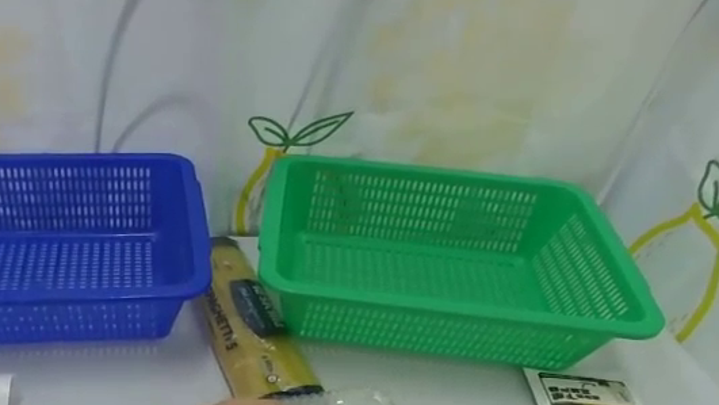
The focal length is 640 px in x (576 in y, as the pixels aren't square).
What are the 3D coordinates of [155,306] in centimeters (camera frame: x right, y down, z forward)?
(-18.4, 10.4, 55.5)

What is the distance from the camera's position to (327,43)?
0.673 m

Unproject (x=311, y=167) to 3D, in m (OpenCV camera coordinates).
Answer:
(-0.053, -0.042, 0.718)

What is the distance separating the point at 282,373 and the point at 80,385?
18.0cm

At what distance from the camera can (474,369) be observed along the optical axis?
618mm

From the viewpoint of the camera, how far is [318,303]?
22.34 inches

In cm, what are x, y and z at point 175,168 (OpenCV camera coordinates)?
(-19.7, -4.3, 67.6)

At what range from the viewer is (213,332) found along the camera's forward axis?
58.0 centimetres

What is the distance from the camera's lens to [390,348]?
2.021 ft

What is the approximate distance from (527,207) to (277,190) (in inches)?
11.16

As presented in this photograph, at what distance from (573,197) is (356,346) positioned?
300 mm

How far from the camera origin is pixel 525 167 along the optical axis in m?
0.772

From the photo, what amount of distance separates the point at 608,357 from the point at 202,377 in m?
0.388

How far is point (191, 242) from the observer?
22.13 inches

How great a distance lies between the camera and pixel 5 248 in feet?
2.125

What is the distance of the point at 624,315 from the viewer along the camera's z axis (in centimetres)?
59.9
